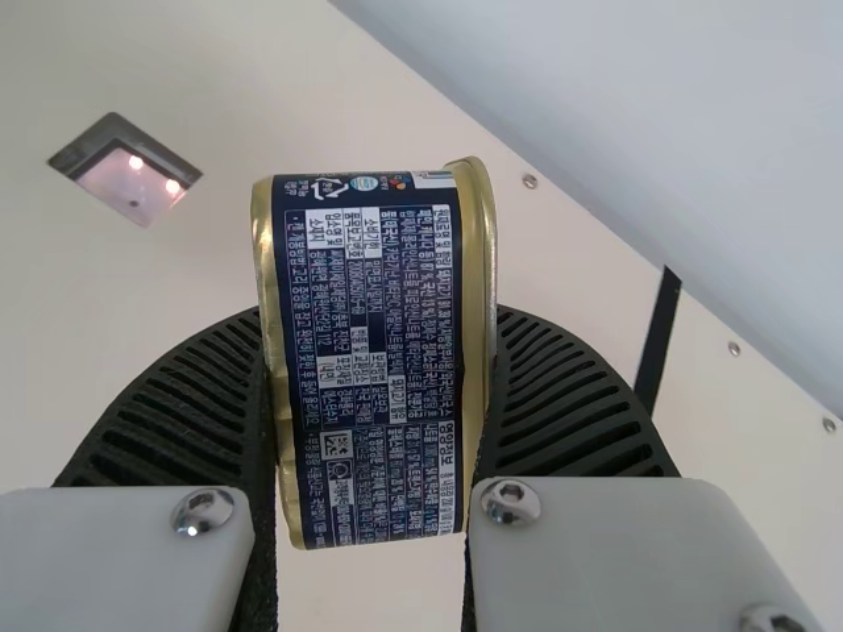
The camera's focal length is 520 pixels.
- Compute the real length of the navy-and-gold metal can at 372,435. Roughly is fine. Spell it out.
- eight centimetres
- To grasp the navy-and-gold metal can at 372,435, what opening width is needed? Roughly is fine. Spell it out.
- four centimetres
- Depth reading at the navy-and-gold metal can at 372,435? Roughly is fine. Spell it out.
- ten centimetres
